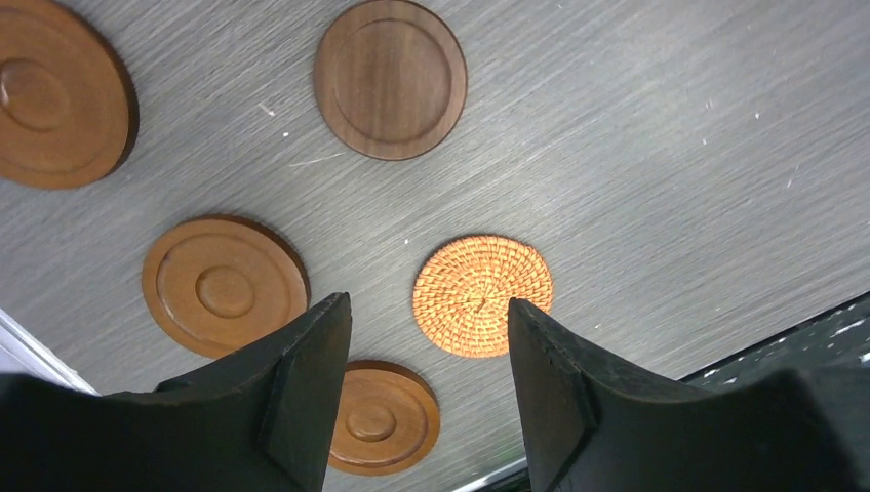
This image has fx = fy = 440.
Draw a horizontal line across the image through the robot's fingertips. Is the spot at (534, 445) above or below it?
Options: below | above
below
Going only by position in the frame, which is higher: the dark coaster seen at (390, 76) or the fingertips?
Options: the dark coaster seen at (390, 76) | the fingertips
the dark coaster seen at (390, 76)
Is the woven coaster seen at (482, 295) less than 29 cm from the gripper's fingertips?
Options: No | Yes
Yes
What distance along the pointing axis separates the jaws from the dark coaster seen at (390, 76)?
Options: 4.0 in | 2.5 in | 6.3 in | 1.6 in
6.3 in
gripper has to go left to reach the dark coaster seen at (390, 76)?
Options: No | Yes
Yes
